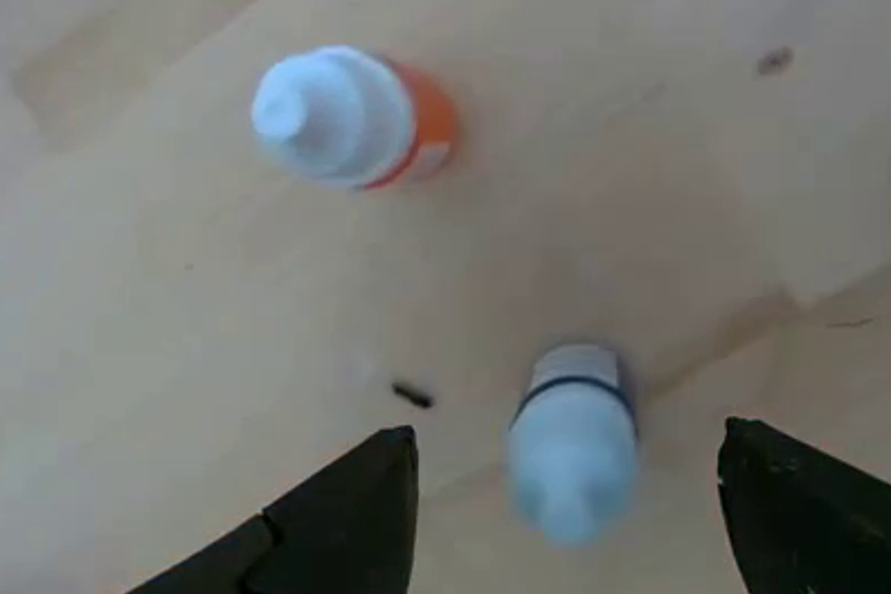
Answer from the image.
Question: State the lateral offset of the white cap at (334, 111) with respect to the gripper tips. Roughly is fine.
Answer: Left: 28 millimeters

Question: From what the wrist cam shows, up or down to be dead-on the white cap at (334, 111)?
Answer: Up

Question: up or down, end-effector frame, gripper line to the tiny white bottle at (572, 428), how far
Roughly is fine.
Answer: Up: 10 millimeters

